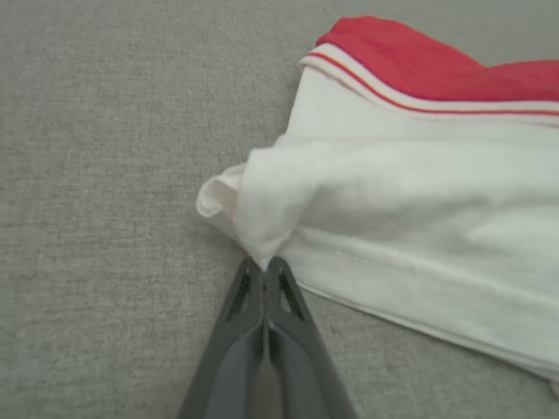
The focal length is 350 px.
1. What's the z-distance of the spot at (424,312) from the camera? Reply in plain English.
Relative to the camera, the spot at (424,312) sits at a depth of 9.7 cm.
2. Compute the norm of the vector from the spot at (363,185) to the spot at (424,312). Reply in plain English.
Between the spot at (363,185) and the spot at (424,312), the distance is 4.2 cm.
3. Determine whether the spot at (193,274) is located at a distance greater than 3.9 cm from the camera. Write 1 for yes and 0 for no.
1
